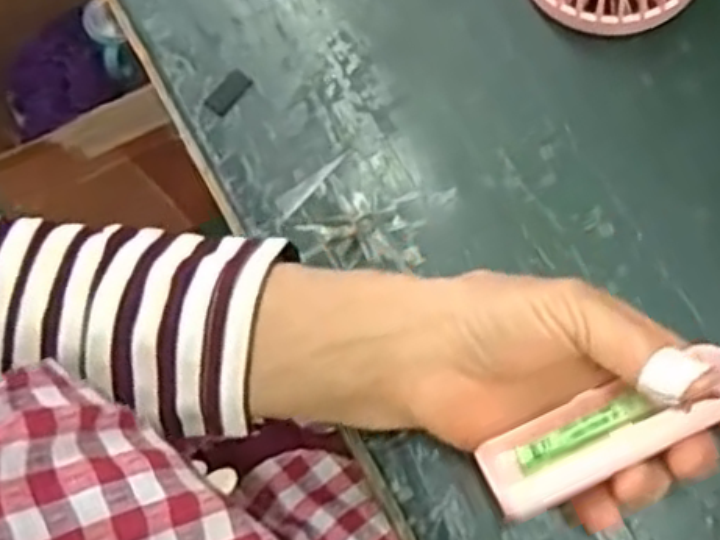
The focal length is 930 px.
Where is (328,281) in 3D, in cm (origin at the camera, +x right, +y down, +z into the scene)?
(-1.0, 0.4, 35.3)

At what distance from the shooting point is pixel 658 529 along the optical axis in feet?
1.183

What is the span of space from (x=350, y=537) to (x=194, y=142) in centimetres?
18.9

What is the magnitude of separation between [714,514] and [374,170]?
0.660 ft

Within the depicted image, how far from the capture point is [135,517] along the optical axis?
28.4cm

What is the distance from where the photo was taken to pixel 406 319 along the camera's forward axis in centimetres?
33.6

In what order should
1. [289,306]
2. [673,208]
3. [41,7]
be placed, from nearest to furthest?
[289,306], [673,208], [41,7]

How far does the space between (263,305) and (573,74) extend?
0.177 m

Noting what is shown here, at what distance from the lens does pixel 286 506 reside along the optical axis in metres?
0.428

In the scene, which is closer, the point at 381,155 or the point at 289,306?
the point at 289,306

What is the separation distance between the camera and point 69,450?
0.923 feet

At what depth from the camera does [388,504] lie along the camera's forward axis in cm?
38.4

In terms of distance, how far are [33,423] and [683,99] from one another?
291 millimetres

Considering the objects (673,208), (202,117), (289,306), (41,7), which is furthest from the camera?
(41,7)

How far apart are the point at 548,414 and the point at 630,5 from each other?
0.604 ft

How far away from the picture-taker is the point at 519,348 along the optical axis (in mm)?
322

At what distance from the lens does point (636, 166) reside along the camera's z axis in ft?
1.302

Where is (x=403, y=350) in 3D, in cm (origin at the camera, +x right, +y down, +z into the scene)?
(1.7, 2.8, 33.4)

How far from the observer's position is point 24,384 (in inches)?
11.00

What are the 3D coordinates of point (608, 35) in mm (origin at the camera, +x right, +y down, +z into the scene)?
(113, -107, 405)

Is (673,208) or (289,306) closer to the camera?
(289,306)

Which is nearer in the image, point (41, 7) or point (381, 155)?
point (381, 155)

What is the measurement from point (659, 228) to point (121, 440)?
0.230 meters
